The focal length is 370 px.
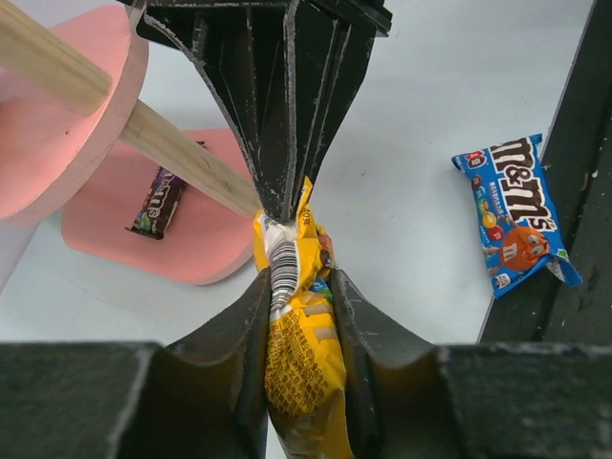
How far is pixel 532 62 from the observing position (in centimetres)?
30.5

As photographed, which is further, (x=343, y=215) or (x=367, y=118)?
(x=367, y=118)

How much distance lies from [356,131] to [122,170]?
0.324 metres

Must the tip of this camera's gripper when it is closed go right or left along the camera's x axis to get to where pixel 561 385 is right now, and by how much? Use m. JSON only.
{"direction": "right", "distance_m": 0.024}

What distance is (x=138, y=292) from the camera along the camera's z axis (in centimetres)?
44.4

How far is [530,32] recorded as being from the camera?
316 millimetres

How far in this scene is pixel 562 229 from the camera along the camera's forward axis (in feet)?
0.830

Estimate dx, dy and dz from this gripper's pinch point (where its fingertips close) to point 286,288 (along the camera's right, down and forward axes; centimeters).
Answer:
(-0.6, 0.1, -2.4)

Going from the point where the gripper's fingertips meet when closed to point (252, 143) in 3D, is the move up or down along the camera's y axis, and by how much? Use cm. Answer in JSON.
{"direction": "up", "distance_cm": 5.5}

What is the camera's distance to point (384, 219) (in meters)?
0.320

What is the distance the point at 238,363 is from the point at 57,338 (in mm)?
546

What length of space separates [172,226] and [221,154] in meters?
0.095

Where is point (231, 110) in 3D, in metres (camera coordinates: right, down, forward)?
(-0.034, -0.053, 0.163)

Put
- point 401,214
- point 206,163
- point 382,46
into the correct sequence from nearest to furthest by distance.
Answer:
point 206,163
point 401,214
point 382,46

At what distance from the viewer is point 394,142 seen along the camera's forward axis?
343 millimetres

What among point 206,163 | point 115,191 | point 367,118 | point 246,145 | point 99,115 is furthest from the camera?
point 115,191

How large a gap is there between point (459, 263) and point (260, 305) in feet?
0.698

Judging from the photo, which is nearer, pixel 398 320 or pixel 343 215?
pixel 398 320

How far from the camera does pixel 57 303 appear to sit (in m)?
0.523

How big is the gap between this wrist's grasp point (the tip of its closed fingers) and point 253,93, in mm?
76

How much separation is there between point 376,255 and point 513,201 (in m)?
0.112

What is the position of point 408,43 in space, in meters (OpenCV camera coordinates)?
(0.101, -0.192, 0.377)

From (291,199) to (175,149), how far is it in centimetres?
15.3

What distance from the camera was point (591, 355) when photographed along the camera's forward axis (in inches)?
1.32

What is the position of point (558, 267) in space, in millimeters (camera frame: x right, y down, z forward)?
(151, 21, 224)

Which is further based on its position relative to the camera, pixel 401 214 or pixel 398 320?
pixel 401 214

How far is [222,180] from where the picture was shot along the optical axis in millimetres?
306
